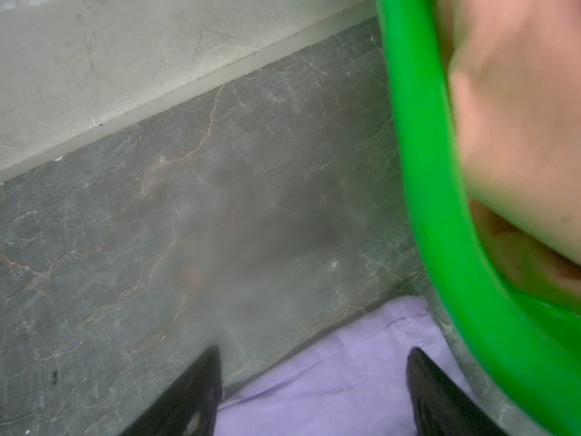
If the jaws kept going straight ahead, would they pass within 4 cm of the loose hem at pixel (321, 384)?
no

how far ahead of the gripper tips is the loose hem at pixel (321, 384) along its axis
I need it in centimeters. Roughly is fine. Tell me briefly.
Approximately 3 cm.

